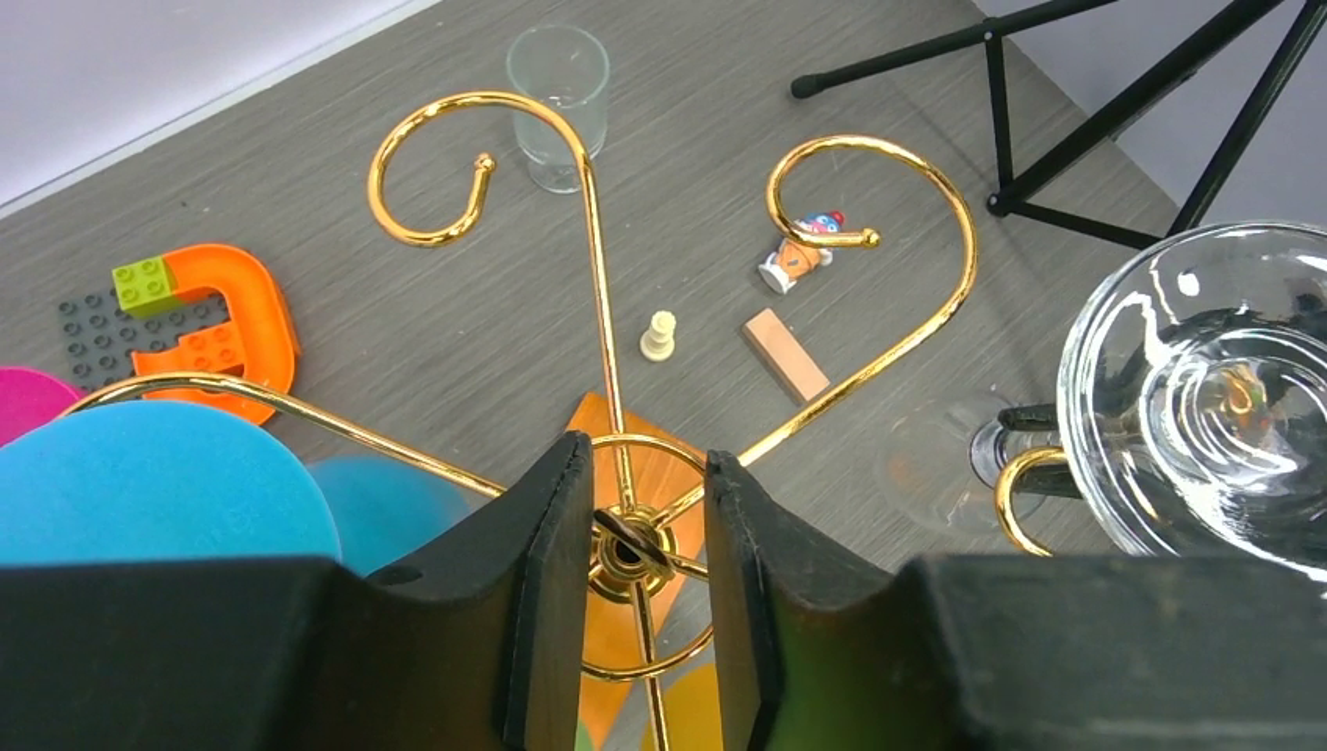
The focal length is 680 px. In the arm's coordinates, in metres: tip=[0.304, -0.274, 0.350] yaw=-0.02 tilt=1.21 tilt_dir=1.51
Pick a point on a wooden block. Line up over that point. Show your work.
Wooden block: pixel (767, 332)
Spot straight below the gripper: (604, 562)
Offset right in the picture ≈ 0.119 m
Offset up in the picture ≈ 0.167 m
Picture right, in the arm's axes = (cos(yaw), sin(yaw)) = (cos(-0.02), sin(-0.02)) = (1.000, -0.020)
Picture up, in the arm's axes = (-sin(yaw), cos(yaw)) = (0.020, 1.000)
Move = offset right · picture right + offset up · picture up = 0.119 · (1.000, -0.020) + 0.167 · (0.020, 1.000) = (0.122, 0.165) m
New position = tip + move = (0.304, -0.274) + (0.122, 0.165) = (0.426, -0.109) m
Distance to move = √(0.122² + 0.165²) = 0.205 m
Lined up to begin with (within 0.02 m)? 0.205 ≥ 0.02, so no
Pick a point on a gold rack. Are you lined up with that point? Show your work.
Gold rack: pixel (651, 562)
Spot straight below the gripper: (604, 562)
Offset right in the picture ≈ 0.001 m
Offset up in the picture ≈ -0.021 m
Picture right, in the arm's axes = (cos(yaw), sin(yaw)) = (cos(-0.02), sin(-0.02)) = (1.000, -0.020)
Picture up, in the arm's axes = (-sin(yaw), cos(yaw)) = (0.020, 1.000)
Move = offset right · picture right + offset up · picture up = 0.001 · (1.000, -0.020) + (-0.021) · (0.020, 1.000) = (0.001, -0.021) m
New position = tip + move = (0.304, -0.274) + (0.001, -0.021) = (0.305, -0.295) m
Distance to move = √(0.001² + (-0.021)²) = 0.021 m
Lined up (within 0.02 m)? 0.021 ≥ 0.02, so no
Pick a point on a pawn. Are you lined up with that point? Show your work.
Pawn: pixel (656, 340)
Spot straight below the gripper: (604, 562)
Offset right in the picture ≈ 0.032 m
Offset up in the picture ≈ 0.151 m
Picture right, in the arm's axes = (cos(yaw), sin(yaw)) = (cos(-0.02), sin(-0.02)) = (1.000, -0.020)
Picture up, in the arm's axes = (-sin(yaw), cos(yaw)) = (0.020, 1.000)
Move = offset right · picture right + offset up · picture up = 0.032 · (1.000, -0.020) + 0.151 · (0.020, 1.000) = (0.035, 0.150) m
New position = tip + move = (0.304, -0.274) + (0.035, 0.150) = (0.339, -0.124) m
Distance to move = √(0.035² + 0.150²) = 0.154 m
Lined up (within 0.02 m)? 0.154 ≥ 0.02, so no
